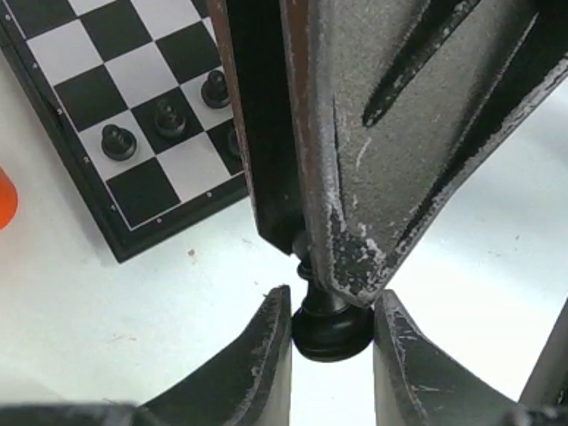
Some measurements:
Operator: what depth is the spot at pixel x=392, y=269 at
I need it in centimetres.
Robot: That's 11.1 centimetres.
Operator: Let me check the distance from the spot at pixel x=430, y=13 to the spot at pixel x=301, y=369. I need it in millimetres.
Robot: Roughly 316 millimetres.
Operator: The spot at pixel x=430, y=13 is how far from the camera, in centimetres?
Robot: That's 9.7 centimetres.
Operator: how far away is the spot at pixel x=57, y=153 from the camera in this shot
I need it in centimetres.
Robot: Roughly 39.5 centimetres.
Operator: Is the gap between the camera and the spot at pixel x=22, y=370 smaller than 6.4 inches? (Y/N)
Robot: N.
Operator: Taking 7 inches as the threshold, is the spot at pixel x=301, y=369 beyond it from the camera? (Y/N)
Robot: Y.
